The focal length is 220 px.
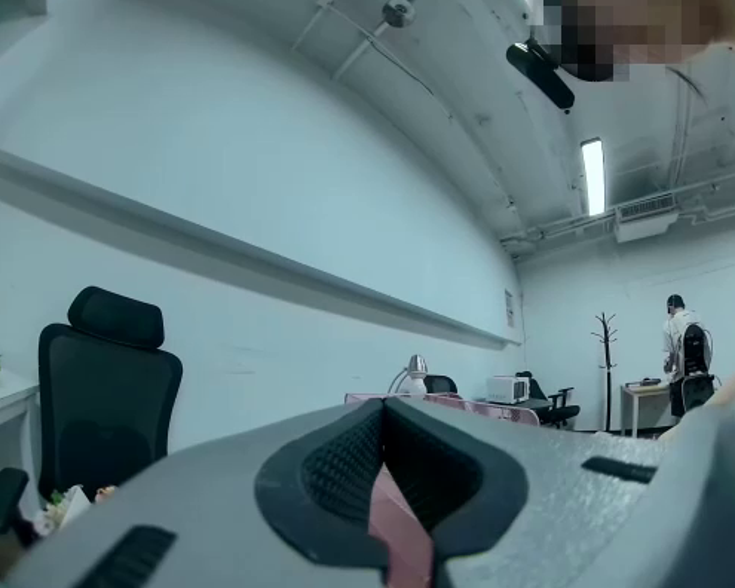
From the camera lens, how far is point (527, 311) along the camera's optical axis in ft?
11.408

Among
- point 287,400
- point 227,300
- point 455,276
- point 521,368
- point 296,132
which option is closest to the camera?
point 227,300

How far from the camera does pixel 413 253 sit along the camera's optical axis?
162.0cm

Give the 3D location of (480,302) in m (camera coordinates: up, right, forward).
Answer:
(-0.096, 1.260, 2.335)

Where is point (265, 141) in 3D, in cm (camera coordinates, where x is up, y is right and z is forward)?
(77.7, -53.3, 96.5)

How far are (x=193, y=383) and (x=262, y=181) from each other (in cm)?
93.2

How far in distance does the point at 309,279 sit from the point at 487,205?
8.804ft

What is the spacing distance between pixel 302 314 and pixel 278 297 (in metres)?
0.150

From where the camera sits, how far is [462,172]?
88.60 inches

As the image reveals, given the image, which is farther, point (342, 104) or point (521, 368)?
point (521, 368)

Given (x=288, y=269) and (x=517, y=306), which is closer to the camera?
(x=288, y=269)

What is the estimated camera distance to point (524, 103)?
1.458 m

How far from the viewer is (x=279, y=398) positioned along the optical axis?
98.2 centimetres

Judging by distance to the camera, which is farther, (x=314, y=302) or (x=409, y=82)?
(x=409, y=82)

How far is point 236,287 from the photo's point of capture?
3.102 feet

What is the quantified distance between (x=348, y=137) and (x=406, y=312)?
1345 mm

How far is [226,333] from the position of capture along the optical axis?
2.897 ft

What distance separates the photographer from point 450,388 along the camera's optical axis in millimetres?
1513

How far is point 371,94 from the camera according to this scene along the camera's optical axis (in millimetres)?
1538

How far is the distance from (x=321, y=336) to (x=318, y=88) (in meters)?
1.708

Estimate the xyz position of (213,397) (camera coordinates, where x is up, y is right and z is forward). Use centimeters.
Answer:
(-43.1, -64.4, 79.1)

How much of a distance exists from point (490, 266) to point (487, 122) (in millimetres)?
1786

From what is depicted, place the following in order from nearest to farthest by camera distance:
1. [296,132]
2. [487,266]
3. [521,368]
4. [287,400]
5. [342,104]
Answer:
[287,400]
[296,132]
[342,104]
[487,266]
[521,368]
